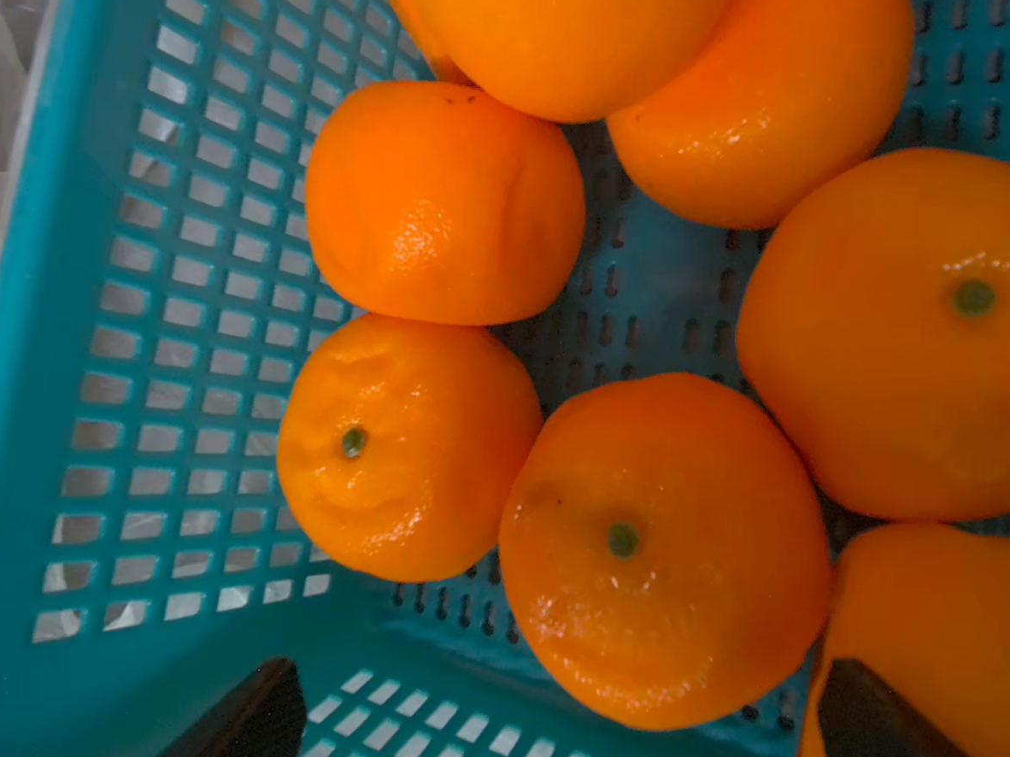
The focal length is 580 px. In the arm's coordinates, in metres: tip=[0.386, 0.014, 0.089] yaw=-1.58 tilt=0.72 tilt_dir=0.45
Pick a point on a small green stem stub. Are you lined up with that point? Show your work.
Small green stem stub: at (623, 534)
Going straight down, the gripper lands at: (596, 660)
Error right in the picture ~ 0.006 m
Error up in the picture ~ 0.023 m
Picture right, in the arm's axes = (cos(yaw), sin(yaw)) = (cos(-1.58), sin(-1.58)) = (-0.009, -1.000)
Picture up, in the arm's axes = (-sin(yaw), cos(yaw)) = (1.000, -0.009)
Move = error right * picture right + error up * picture up = 0.006 * (-0.009, -1.000) + 0.023 * (1.000, -0.009) = (0.023, -0.006) m
New position = tip + move = (0.386, 0.014) + (0.023, -0.006) = (0.409, 0.008) m
Length of the move = sqrt(0.023**2 + (-0.006)**2) = 0.024 m
Lined up (within 0.02 m)? 0.024 >= 0.02, so no
